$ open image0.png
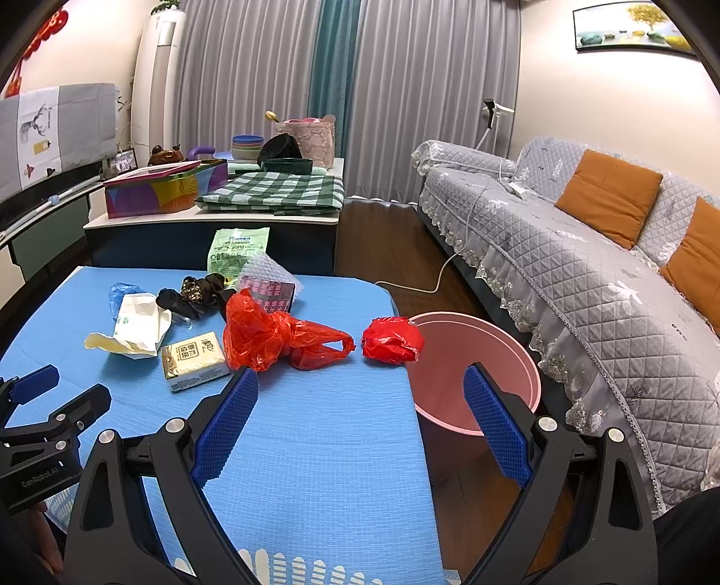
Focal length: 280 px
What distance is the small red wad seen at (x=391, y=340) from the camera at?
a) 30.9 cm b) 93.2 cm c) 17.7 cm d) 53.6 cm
a
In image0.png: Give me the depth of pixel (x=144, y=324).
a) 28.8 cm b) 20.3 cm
a
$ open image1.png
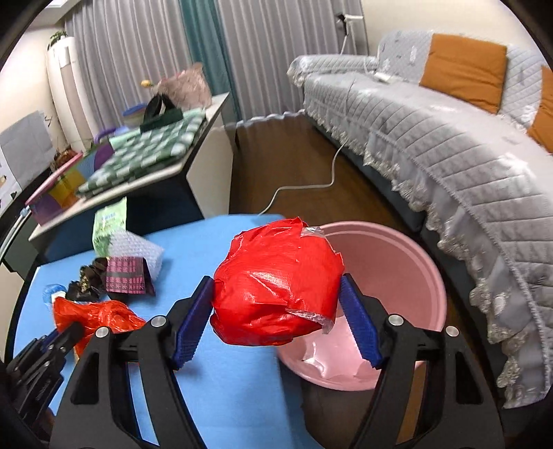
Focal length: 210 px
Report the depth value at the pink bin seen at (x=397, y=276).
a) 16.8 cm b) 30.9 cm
b
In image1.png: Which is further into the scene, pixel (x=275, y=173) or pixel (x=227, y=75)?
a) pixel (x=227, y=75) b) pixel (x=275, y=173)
a
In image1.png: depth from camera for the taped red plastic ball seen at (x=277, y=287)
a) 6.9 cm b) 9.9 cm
b
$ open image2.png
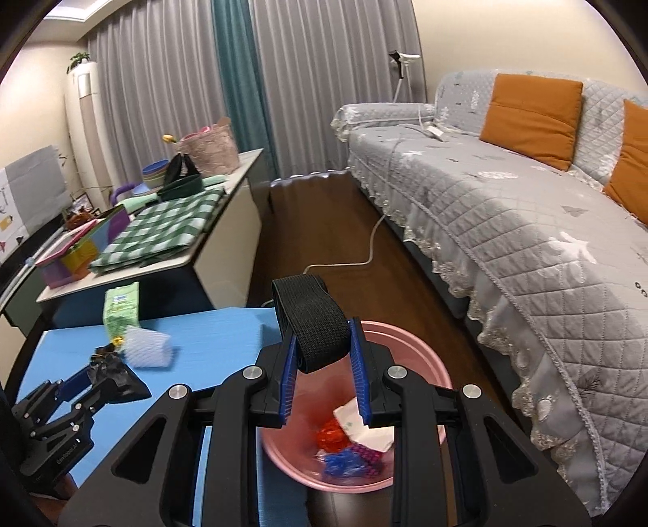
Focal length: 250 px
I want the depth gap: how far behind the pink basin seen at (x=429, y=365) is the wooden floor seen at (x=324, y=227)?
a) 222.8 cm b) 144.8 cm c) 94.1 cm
c
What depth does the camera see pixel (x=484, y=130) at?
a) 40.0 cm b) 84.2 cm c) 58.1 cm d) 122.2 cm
b
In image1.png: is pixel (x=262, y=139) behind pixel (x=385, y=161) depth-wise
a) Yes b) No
a
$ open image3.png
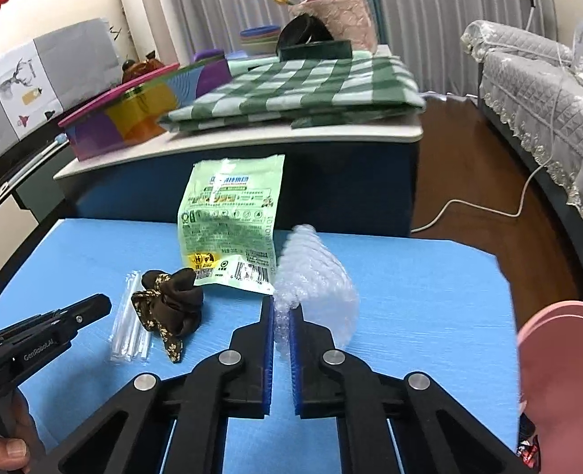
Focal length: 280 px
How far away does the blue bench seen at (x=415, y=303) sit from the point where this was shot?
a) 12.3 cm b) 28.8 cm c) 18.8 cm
c
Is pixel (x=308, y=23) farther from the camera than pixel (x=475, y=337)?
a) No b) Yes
b
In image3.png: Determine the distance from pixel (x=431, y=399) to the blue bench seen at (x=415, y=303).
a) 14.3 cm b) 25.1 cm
a
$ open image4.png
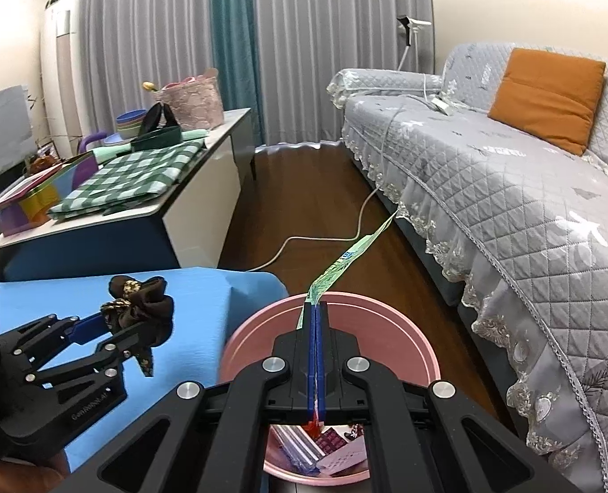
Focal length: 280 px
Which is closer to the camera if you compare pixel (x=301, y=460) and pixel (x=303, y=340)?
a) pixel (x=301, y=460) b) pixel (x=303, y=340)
b
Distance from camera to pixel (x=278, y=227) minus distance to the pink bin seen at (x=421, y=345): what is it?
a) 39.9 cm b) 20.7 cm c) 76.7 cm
c
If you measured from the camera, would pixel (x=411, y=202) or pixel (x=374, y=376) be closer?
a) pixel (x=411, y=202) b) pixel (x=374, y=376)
b
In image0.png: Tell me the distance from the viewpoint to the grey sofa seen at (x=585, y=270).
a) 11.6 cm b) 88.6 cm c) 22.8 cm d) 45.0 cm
d
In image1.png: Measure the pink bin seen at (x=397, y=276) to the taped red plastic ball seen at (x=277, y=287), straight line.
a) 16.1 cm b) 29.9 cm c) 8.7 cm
b
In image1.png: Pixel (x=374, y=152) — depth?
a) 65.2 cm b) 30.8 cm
a
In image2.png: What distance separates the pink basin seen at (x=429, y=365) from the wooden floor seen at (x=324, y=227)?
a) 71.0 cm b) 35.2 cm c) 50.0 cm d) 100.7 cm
d
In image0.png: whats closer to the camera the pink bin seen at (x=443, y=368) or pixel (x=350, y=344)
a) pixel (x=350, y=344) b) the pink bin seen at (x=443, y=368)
a
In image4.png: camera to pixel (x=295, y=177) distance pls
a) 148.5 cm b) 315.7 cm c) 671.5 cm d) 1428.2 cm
a
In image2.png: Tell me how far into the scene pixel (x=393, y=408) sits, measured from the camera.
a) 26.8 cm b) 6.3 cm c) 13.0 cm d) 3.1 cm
b
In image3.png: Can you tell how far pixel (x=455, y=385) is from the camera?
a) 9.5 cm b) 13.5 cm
b
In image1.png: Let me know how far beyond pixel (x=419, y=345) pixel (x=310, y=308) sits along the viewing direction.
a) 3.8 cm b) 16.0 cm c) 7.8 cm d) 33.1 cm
a
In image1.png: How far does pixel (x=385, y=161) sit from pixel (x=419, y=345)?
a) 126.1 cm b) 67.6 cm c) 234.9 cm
b
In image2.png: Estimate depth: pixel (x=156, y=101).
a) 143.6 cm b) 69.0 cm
a
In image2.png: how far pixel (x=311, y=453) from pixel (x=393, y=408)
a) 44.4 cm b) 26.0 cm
a
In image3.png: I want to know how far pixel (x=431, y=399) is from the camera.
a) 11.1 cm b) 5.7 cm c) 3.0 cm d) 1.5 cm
b
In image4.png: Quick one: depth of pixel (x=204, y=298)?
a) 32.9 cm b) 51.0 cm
a
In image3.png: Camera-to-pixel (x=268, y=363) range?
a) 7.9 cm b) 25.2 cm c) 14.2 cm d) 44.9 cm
a
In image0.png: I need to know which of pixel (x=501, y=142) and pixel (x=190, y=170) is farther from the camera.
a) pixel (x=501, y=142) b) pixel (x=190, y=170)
a
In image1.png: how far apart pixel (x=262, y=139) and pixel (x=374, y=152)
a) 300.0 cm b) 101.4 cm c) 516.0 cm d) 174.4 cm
b
